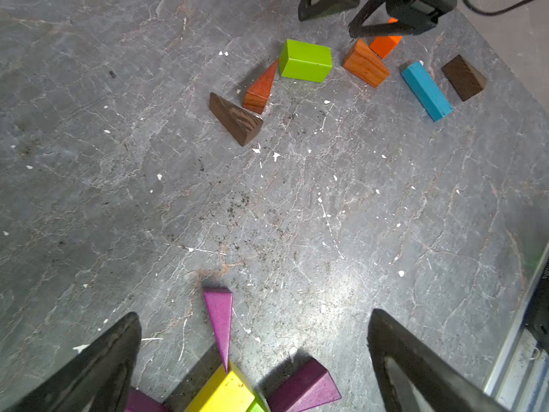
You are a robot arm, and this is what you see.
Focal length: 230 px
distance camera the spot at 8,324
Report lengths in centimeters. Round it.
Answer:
Around 17 centimeters
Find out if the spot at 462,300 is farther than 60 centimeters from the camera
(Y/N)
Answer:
N
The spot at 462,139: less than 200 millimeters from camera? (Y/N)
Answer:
N
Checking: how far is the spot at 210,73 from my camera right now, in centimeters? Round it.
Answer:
Around 27 centimeters
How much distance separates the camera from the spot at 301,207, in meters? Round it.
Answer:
Around 0.27 meters
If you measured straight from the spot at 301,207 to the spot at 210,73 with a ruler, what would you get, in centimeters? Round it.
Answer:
Around 19 centimeters
